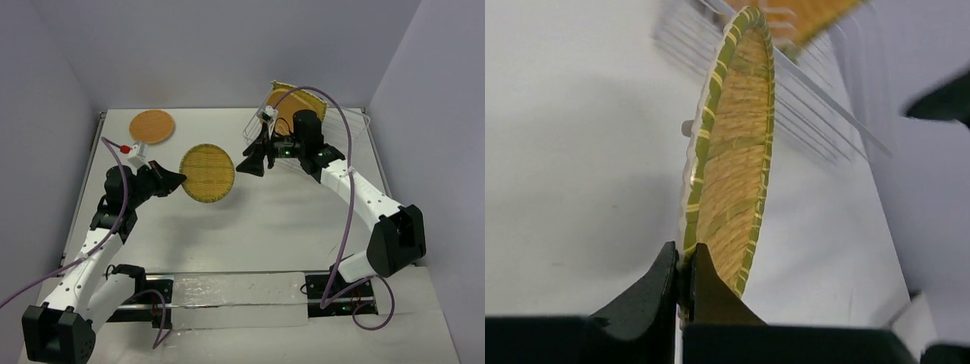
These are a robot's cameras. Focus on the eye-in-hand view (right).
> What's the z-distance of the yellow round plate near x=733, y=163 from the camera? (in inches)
9.4
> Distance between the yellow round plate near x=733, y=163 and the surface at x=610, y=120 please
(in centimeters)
19.2
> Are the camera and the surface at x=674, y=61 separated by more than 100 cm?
No
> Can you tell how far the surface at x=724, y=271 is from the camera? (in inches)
9.2
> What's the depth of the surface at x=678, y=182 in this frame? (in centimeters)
42.0
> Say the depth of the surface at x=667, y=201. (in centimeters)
40.2
